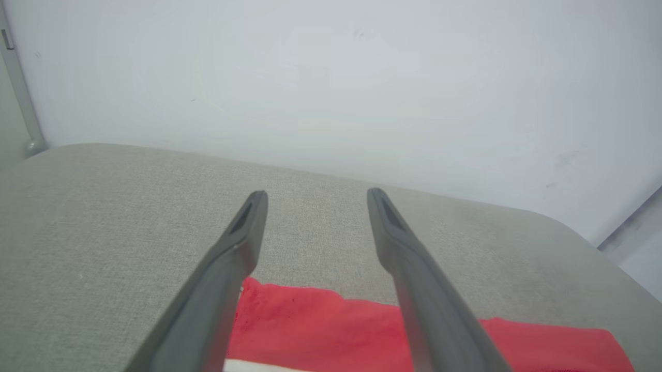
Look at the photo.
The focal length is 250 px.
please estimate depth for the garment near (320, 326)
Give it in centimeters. About 22.6 centimeters from the camera.
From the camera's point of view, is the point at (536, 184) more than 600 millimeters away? Yes
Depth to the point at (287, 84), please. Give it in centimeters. It's roughly 55.6 centimeters from the lens.
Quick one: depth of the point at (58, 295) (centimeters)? The point at (58, 295) sits about 20.1 centimeters away.
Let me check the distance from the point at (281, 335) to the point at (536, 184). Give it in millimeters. My estimate is 907 millimeters.
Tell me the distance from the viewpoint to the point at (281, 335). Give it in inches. Close to 8.4 inches.
